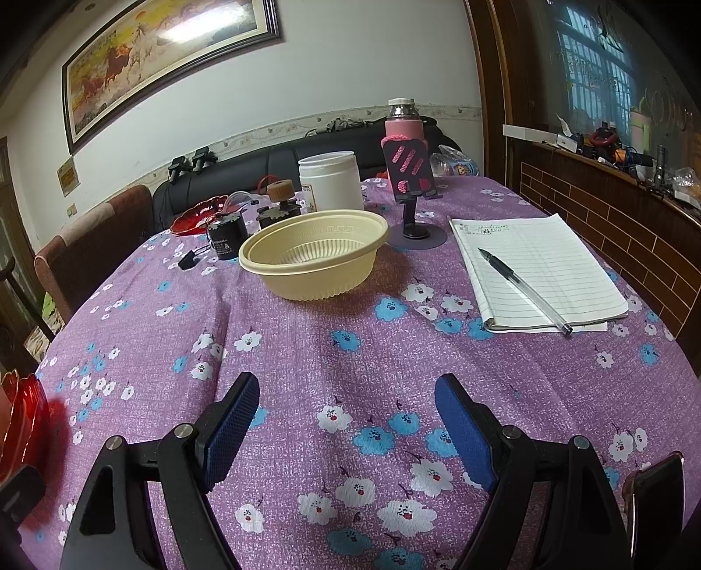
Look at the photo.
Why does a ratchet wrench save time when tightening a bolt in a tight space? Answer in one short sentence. It can swing back without turning the bolt, so you needn't lift it off and refit it.
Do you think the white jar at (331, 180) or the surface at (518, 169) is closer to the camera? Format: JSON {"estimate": "white jar at (331, 180)"}
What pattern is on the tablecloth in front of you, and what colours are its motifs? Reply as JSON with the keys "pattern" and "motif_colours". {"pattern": "floral", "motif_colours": ["white", "blue"]}
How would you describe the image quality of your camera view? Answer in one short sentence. The view is fairly clear, with wide-angle distortion and dark corners.
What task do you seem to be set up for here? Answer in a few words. Handling objects on a table
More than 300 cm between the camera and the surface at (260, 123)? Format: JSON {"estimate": false}
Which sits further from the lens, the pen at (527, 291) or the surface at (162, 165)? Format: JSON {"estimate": "surface at (162, 165)"}
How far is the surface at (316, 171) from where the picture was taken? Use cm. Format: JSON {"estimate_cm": 32.1}
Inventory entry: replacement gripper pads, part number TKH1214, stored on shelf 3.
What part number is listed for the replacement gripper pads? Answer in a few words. Part number TKH1214
